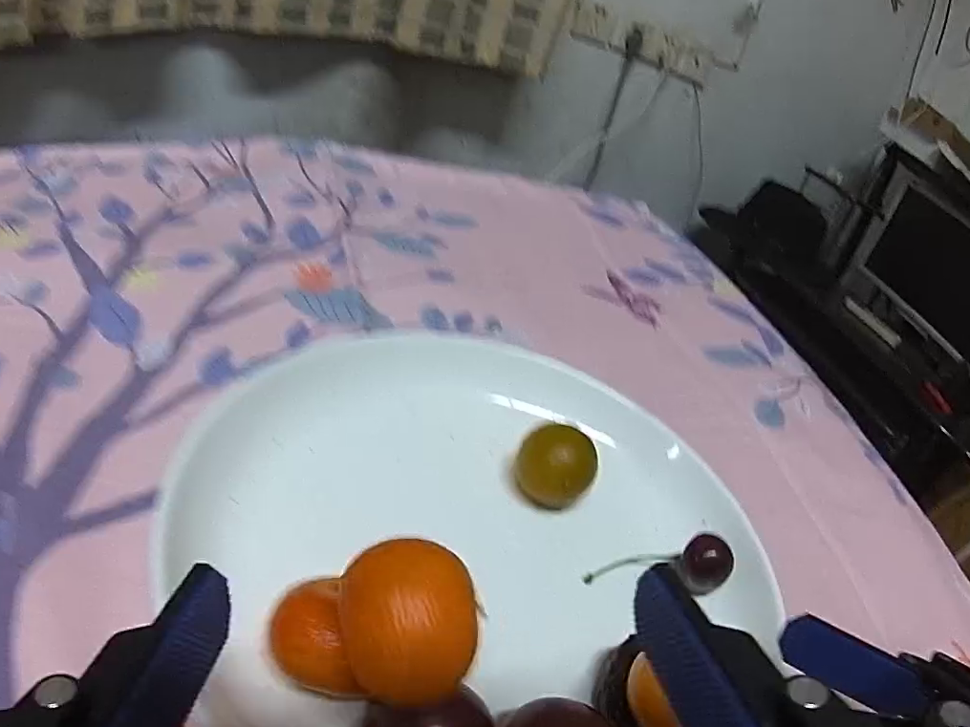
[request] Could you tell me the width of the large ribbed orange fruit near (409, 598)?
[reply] I'd put it at 4 cm.
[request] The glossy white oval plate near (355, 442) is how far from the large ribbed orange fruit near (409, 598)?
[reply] Close to 12 cm.
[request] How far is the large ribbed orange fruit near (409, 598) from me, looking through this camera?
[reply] Approximately 15 cm.
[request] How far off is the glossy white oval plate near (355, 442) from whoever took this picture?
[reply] Estimated at 27 cm.
